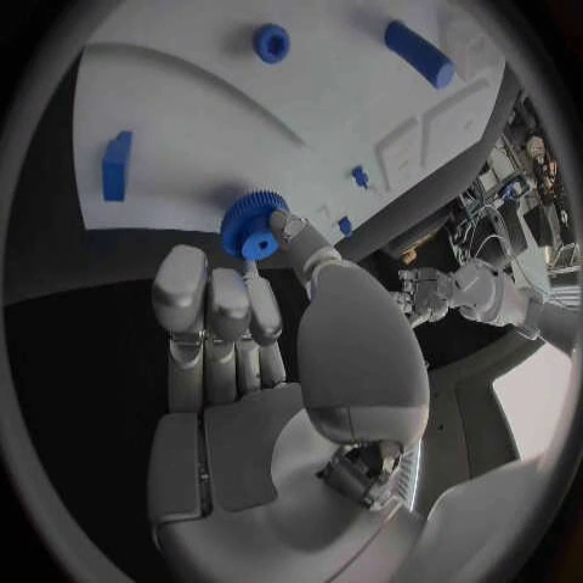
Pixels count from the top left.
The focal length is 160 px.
<question>Checking: how far is the point at (194, 135) from the surface at (269, 154)?</question>
<answer>56 millimetres</answer>
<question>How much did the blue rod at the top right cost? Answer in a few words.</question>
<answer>Can't tell from the photo.</answer>
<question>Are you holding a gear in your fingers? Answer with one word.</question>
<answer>Yes</answer>
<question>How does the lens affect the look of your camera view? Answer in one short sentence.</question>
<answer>It gives a wide fisheye view with dark, curved edges.</answer>
<question>i need the depth for the point at (194, 135)</question>
<answer>72 millimetres</answer>
